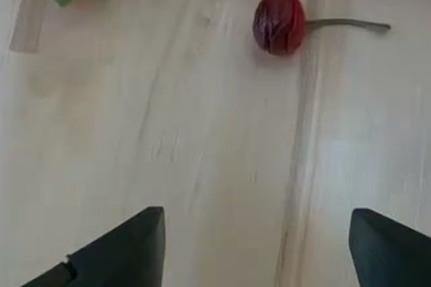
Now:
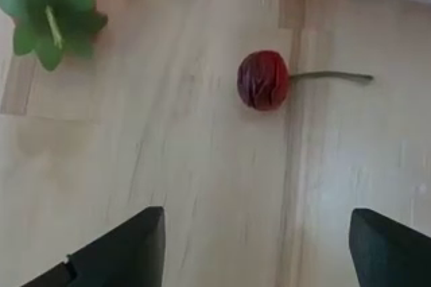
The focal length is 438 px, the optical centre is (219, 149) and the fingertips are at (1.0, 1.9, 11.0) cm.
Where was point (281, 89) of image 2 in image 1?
[297, 33]
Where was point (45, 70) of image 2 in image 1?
[57, 6]
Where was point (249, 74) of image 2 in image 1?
[266, 16]
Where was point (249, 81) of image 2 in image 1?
[266, 23]
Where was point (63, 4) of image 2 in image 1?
out of view
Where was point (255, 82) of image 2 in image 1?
[271, 25]
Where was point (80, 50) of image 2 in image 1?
out of view
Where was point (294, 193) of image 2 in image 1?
[304, 146]
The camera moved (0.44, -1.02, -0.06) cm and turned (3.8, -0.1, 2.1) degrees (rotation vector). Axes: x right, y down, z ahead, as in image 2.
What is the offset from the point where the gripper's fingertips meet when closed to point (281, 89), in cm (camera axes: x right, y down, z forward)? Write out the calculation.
Match in image 1: (297, 33)
Lens distortion: small
Without the rotation = (297, 33) rotated by (-3.8, 0.1, -2.1) degrees = (293, 61)
Parallax in y = 61 - 89 = -28 px
Pixels from centre = 61 - 149 = -88 px
Depth = (focal length · move down - pixels from centre · move ahead) / parallax = (438 · (-1.02) - (-88) · (-0.06)) / (-28) = (-446.76 - 5.28) / (-28) = -452.04 / (-28) = 16.1 cm
Right of the camera = (x - centre x) · depth / focal length = (281 - 219) · 16.1 / 438 = 2.3 cm
Down from the camera = (y - centre y) · depth / focal length = (89 - 149) · 16.1 / 438 = -2.2 cm
From the fingertips = (right, down, depth) - fingertips = (2.3, -2.2, 16.1) - (1.0, 1.9, 11.0) = (1.3, -4.1, 5.1) cm
Between the fingers? no
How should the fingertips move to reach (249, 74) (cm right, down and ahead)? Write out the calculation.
Match in image 1: (266, 16)
Lens distortion: small
Without the rotation = (266, 16) rotated by (-3.8, 0.1, -2.1) degrees = (262, 46)
Parallax in y = 46 - 74 = -28 px
Pixels from centre = 46 - 149 = -103 px
Depth = (focal length · move down - pixels from centre · move ahead) / parallax = (438 · (-1.02) - (-103) · (-0.06)) / (-28) = (-446.76 - 6.18) / (-28) = -452.94 / (-28) = 16.2 cm
Right of the camera = (x - centre x) · depth / focal length = (249 - 219) · 16.2 / 438 = 1.1 cm
Down from the camera = (y - centre y) · depth / focal length = (74 - 149) · 16.2 / 438 = -2.8 cm
From the fingertips = (right, down, depth) - fingertips = (1.1, -2.8, 16.2) - (1.0, 1.9, 11.0) = (0.1, -4.7, 5.2) cm
Between the fingers? no
